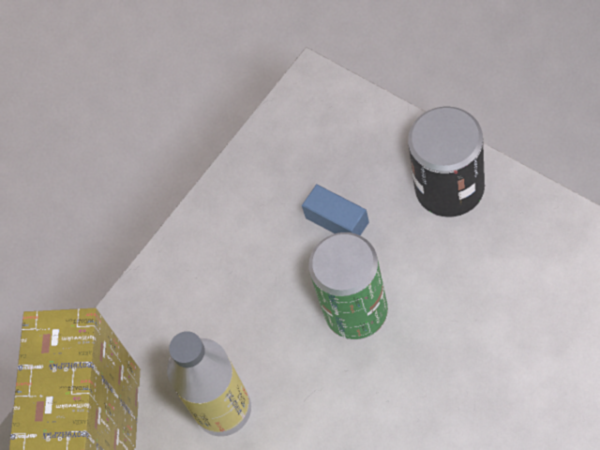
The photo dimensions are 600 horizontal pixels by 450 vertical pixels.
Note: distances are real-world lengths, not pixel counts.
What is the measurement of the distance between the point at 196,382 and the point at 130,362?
0.484 ft

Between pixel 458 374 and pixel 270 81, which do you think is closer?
pixel 458 374

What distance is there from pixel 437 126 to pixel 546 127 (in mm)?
1080

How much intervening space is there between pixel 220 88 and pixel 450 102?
16.91 inches

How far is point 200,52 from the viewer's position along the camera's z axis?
8.332 ft

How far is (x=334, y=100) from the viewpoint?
1488 mm

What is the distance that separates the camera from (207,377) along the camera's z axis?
1.215 m

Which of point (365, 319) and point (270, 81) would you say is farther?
point (270, 81)

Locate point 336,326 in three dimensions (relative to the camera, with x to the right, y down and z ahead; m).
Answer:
(0.036, 0.102, 1.336)

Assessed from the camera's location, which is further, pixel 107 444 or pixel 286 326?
pixel 286 326

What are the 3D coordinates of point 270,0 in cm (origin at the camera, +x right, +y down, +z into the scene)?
(-5.7, -43.2, 257.0)

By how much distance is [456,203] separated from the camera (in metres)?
1.373

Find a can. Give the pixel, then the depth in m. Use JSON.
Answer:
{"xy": [349, 285], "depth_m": 1.253}

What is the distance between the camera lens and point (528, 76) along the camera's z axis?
7.922ft

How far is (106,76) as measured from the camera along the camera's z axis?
254.7cm

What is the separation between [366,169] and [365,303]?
211 millimetres

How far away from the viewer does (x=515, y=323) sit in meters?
1.342

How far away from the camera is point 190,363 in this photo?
1.189 meters
